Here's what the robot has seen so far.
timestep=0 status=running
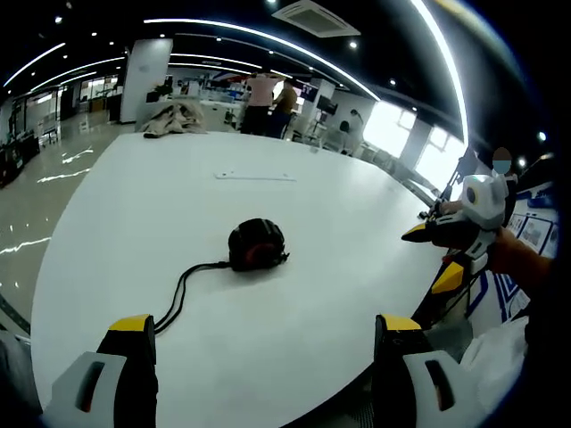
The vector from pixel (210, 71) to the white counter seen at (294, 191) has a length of 632.6 cm.
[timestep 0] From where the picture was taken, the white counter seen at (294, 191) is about 60.2 cm away.
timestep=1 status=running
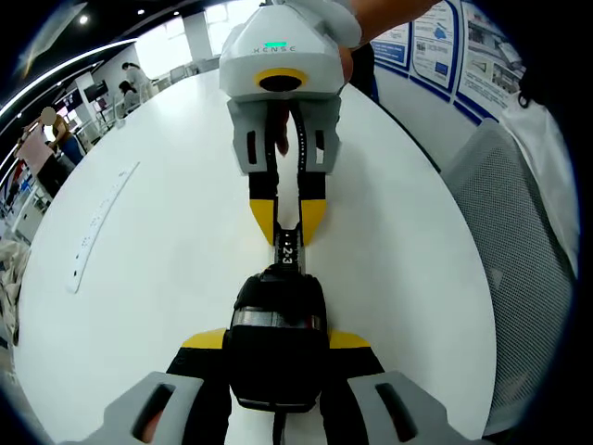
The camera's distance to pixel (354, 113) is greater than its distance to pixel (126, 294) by 20.4 cm.
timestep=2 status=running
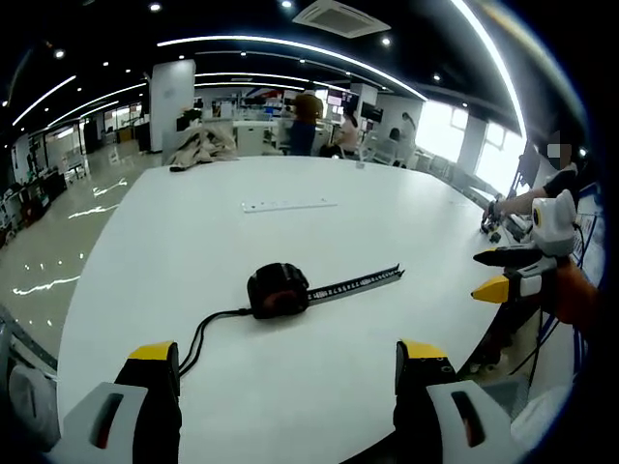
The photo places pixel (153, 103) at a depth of 328.6 cm.
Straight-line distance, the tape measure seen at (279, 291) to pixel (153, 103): 596.1 cm.
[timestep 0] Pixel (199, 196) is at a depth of 43.4 cm.
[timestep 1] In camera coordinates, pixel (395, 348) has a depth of 12.9 cm.
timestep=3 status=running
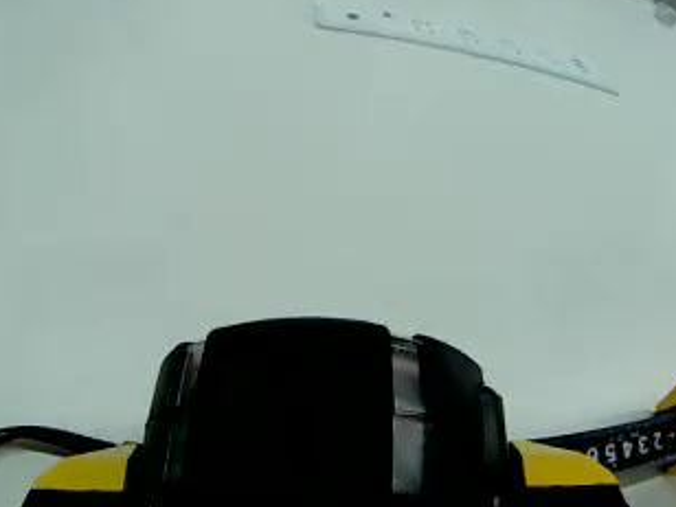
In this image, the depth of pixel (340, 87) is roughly 28.1 cm.
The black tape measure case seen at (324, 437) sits 7.0 cm from the camera.
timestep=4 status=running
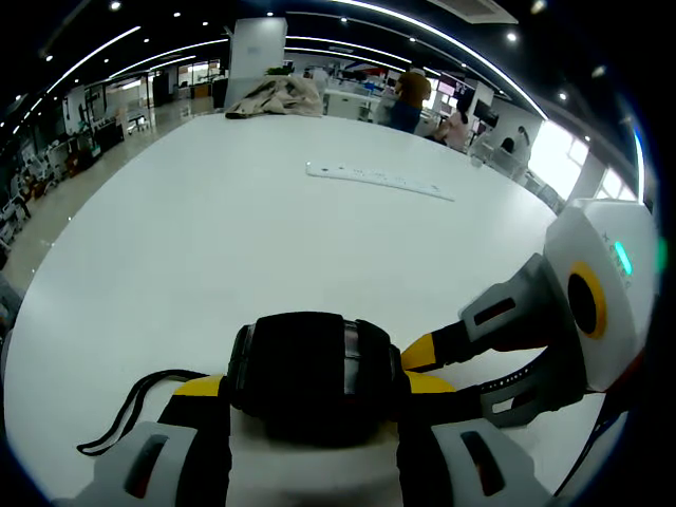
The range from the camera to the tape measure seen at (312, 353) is 7.4 cm.
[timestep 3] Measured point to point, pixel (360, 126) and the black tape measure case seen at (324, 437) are 21.6 cm apart.
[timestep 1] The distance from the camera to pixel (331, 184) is 23.6 cm.
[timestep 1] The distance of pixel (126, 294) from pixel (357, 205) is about 29.2 cm.
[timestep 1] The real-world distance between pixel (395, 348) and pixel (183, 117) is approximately 67.1 cm.
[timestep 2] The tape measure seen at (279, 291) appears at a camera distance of 26.6 cm.
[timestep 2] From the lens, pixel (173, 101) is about 356.1 cm away.
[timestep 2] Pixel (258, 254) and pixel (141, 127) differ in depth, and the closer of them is pixel (258, 254).
